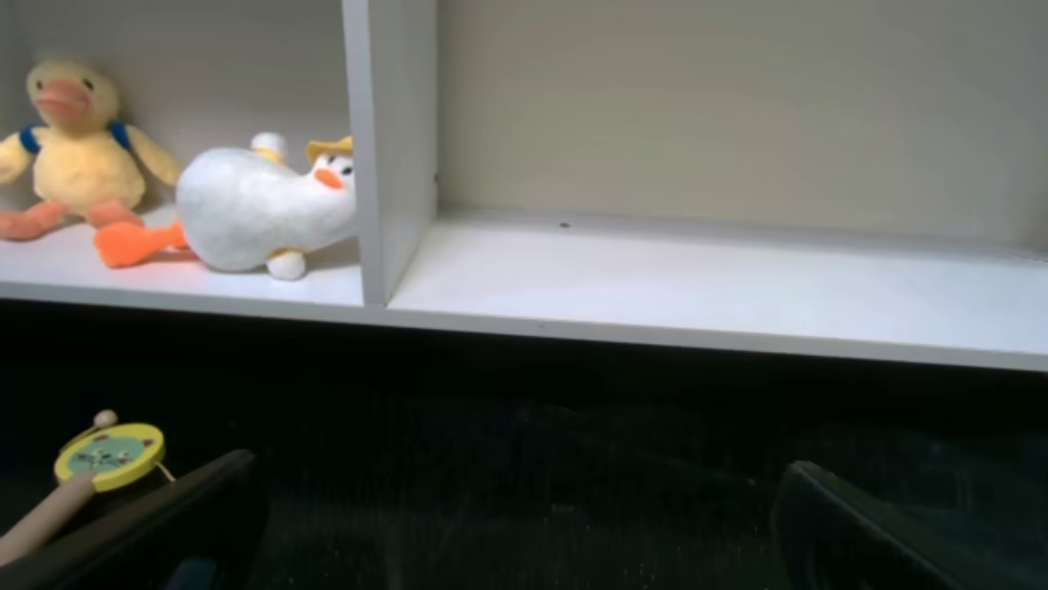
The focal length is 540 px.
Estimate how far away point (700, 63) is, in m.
0.421
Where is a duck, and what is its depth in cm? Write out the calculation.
Location: (89, 181)
Edge pixels: (90, 68), (90, 223)
Apparent span = 223 - 68 = 155 px
Actual span ≈ 11.5 cm
Distance from the camera = focal length × actual span / apparent span = 540 × 11.5 / 155 = 40.1 cm
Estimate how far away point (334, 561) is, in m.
0.270
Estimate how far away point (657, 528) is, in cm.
29.7
